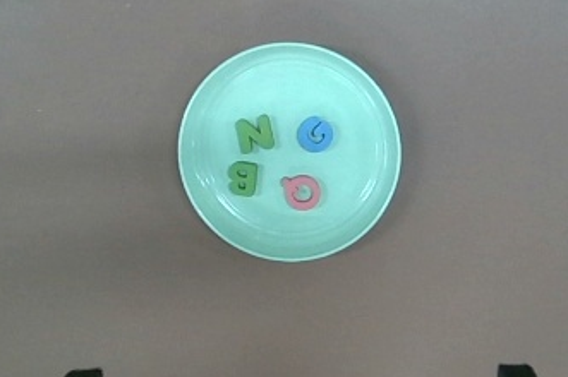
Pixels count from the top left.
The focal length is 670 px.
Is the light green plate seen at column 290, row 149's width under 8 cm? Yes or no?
No

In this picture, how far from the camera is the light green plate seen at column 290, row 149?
That's 61.1 cm.

